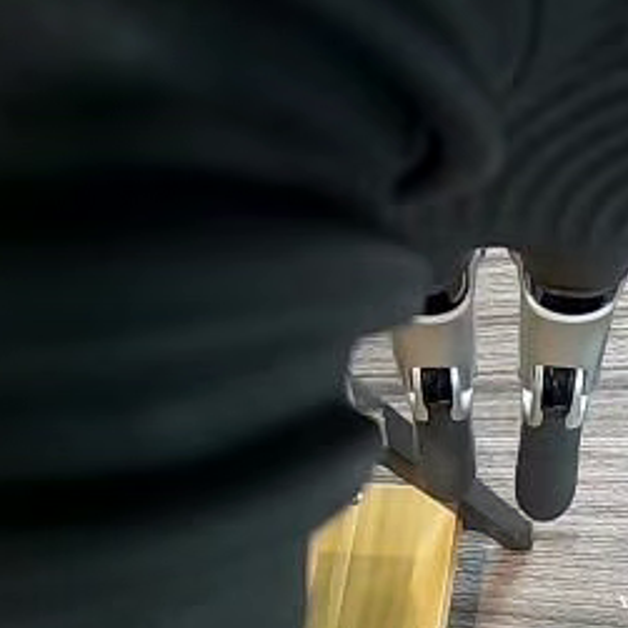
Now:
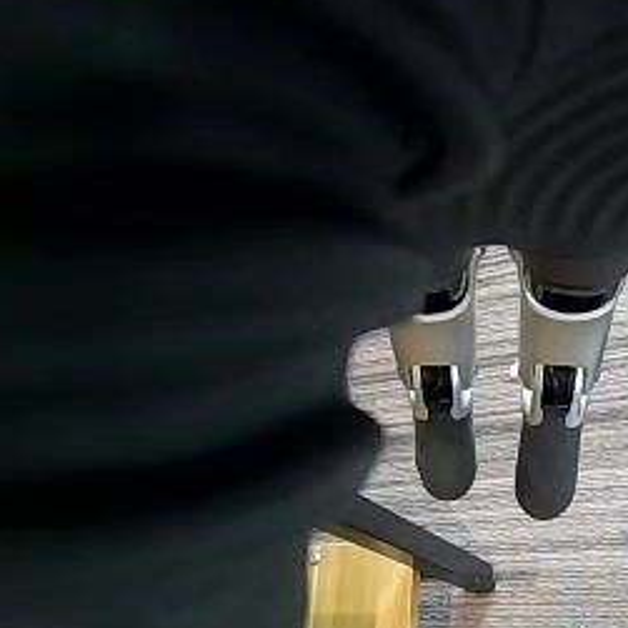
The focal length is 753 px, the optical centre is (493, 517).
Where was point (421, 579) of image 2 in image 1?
[462, 527]
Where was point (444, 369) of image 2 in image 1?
on the gripper
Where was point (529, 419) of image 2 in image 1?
on the gripper
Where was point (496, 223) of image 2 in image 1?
on the gripper
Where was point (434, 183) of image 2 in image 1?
on the gripper
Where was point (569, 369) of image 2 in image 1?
on the gripper
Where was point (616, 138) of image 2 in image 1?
on the gripper
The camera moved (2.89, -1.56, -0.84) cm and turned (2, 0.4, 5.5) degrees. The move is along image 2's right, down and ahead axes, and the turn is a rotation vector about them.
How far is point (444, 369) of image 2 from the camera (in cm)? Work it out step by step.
In image 1: it moves with the camera, so can't triangulate
Estimated depth ≈ 14.1 cm
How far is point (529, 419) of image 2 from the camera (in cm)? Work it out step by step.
In image 1: it moves with the camera, so can't triangulate
Estimated depth ≈ 16.8 cm
